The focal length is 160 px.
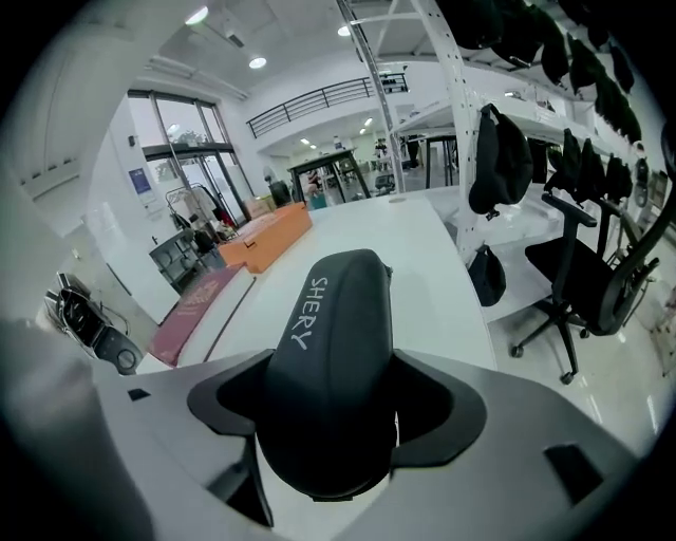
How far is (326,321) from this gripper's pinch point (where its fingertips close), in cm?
3.1

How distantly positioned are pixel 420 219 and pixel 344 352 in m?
0.339

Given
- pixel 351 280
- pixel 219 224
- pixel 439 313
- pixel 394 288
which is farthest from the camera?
pixel 219 224

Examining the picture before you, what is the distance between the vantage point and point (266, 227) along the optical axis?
35.0 centimetres

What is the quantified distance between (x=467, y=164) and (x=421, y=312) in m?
0.369

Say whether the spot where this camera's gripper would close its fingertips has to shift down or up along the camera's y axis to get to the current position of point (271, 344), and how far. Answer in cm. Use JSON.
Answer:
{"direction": "down", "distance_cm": 3.5}

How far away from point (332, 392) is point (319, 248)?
0.304 meters

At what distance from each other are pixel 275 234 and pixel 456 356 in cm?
39.7

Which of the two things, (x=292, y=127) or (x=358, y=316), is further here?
(x=292, y=127)

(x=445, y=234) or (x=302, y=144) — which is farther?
(x=302, y=144)

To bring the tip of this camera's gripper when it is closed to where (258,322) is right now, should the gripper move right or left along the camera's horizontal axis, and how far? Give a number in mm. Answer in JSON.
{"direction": "left", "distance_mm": 107}

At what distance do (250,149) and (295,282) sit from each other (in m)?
6.097

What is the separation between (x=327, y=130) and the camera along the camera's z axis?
3.927 m

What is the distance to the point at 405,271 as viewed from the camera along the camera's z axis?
8.19 inches

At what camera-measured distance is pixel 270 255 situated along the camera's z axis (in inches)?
14.23

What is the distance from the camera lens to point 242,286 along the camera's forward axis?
287mm

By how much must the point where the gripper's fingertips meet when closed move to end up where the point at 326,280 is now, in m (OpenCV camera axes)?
(0.001, -0.047, 0.003)

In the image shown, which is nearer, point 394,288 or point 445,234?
point 394,288

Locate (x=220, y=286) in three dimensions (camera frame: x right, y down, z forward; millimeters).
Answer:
(-206, 26, 250)

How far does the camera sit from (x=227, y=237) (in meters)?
3.136

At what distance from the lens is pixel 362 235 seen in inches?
13.23

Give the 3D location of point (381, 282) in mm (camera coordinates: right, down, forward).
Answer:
(34, 8, 114)

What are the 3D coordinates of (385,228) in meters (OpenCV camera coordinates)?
(0.106, -0.093, 0.329)

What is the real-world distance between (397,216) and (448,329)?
31.0 cm

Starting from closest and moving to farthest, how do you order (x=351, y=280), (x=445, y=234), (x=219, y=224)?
(x=351, y=280) → (x=445, y=234) → (x=219, y=224)

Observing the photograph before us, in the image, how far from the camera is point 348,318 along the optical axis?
9.1cm

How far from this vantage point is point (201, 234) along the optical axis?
256.5 cm
